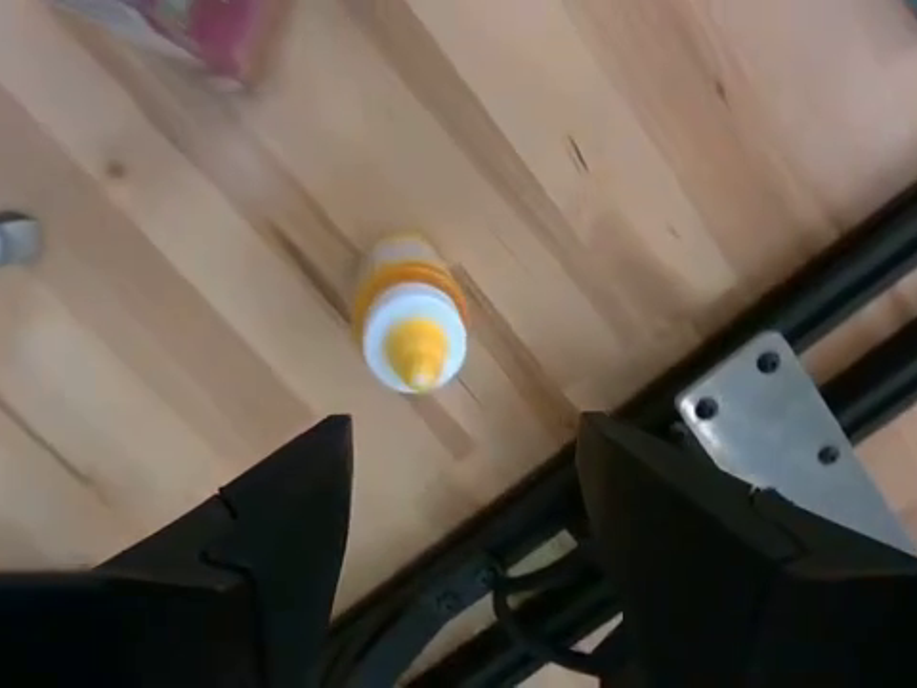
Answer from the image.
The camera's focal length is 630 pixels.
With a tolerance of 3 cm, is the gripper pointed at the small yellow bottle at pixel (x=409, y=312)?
yes
